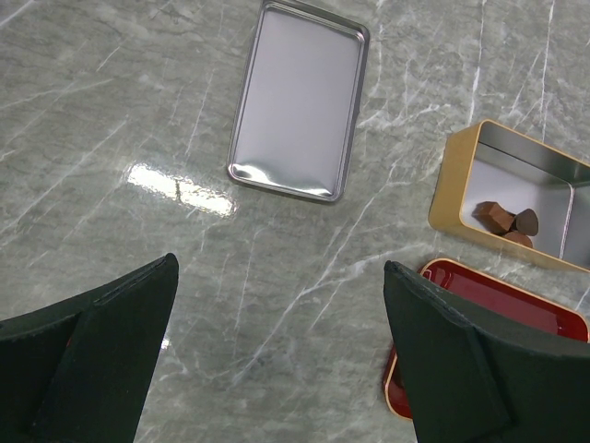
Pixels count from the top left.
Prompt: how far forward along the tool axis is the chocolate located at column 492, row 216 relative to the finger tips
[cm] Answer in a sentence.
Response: Counting only the direction the gripper points, the chocolate located at column 492, row 216 is ahead of the jaw tips by 18.1 cm.

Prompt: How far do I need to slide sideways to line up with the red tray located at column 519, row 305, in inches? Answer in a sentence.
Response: For the fingers to line up with the red tray located at column 519, row 305, the hand should shift 10.6 in to the right.

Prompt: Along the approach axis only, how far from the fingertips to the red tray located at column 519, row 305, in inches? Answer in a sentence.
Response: Depth-wise, along the approach, the red tray located at column 519, row 305 lies in front of the fingers by 4.6 in.

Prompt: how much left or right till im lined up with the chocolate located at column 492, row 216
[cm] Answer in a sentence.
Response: The side offset from the fingertips to the chocolate located at column 492, row 216 works out to 22.5 cm to the right.

